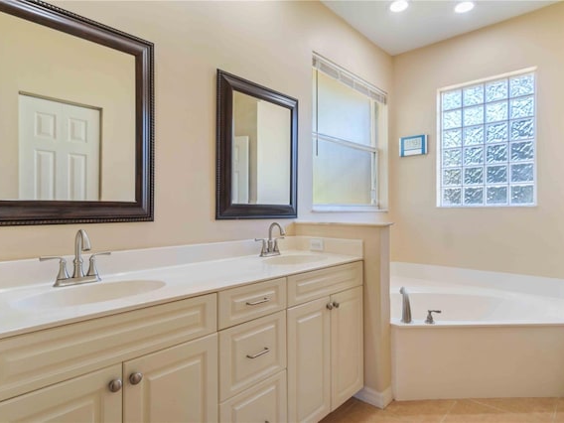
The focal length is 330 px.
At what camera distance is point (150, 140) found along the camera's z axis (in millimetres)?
1598

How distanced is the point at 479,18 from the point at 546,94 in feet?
2.81

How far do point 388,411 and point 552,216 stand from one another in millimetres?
2039

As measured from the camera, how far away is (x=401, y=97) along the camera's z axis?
3471 mm

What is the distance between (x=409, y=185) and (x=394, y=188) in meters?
0.16

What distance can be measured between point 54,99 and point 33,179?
328 mm

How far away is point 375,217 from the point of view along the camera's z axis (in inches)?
132

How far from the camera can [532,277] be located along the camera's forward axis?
270 centimetres

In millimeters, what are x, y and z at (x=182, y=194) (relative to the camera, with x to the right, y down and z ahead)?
(-521, -91, 1735)

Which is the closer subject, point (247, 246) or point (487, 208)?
point (247, 246)

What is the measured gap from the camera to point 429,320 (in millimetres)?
2073

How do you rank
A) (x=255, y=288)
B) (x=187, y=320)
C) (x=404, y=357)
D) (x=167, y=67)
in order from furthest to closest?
(x=404, y=357)
(x=167, y=67)
(x=255, y=288)
(x=187, y=320)

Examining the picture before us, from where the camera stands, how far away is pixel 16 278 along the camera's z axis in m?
1.23

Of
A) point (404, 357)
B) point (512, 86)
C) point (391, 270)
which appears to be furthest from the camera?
point (391, 270)

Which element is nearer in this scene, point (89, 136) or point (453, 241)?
point (89, 136)

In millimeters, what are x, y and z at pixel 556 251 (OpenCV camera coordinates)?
(2193, 321, 2597)

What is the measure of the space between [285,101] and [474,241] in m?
2.14

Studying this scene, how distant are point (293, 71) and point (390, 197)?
1.77 metres

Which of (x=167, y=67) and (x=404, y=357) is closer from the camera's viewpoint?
(x=167, y=67)

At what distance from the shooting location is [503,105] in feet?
9.42

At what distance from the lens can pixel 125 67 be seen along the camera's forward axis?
5.01 feet

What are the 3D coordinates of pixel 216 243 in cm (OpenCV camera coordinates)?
(-37, 18, 189)

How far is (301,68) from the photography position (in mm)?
2468
